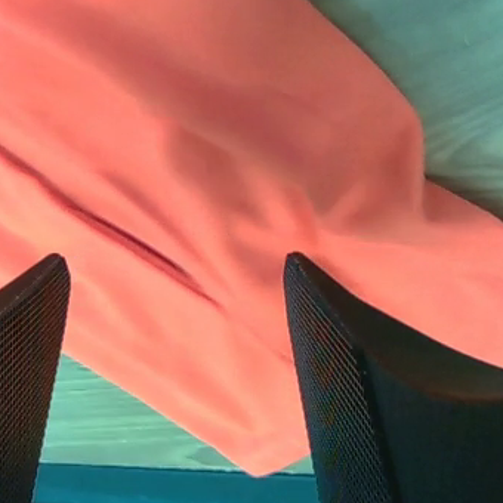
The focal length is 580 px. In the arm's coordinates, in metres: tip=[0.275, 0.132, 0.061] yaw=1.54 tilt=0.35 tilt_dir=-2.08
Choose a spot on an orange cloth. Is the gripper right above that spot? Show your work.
Orange cloth: pixel (9, 46)
Going straight down, the gripper lands at: (221, 161)
Gap right in the image ≈ -0.069 m
Gap up in the image ≈ 0.030 m
Image right, in the arm's axes = (cos(yaw), sin(yaw)) = (cos(1.54), sin(1.54)) = (0.031, 1.000)
Image up, in the arm's axes = (-sin(yaw), cos(yaw)) = (-1.000, 0.031)
Move = gap right × image right + gap up × image up = -0.069 × (0.031, 1.000) + 0.030 × (-1.000, 0.031) = (-0.032, -0.068) m
New position = tip + move = (0.275, 0.132) + (-0.032, -0.068) = (0.243, 0.064) m
Length of the move = √((-0.032)² + (-0.068)²) = 0.075 m
Lined up (within 0.02 m)? 0.075 ≥ 0.02, so no
